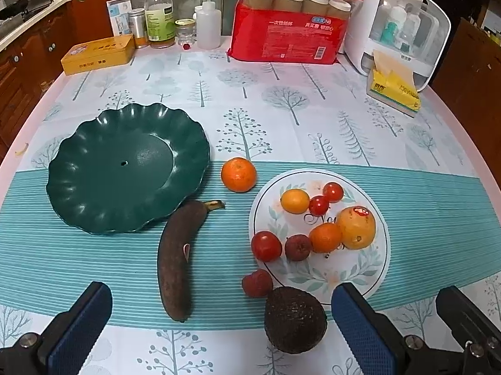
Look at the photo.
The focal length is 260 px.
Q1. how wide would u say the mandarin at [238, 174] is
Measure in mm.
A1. That'd be about 46 millimeters.

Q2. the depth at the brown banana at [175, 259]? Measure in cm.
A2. 26.5 centimeters from the camera.

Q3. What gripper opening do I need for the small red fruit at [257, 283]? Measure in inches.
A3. Close to 1.2 inches.

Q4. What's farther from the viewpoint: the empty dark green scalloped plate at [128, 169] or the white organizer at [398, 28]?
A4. It's the white organizer.

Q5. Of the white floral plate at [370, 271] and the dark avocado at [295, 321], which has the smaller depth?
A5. Going with the dark avocado.

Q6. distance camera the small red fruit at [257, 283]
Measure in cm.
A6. Roughly 25.7 centimeters.

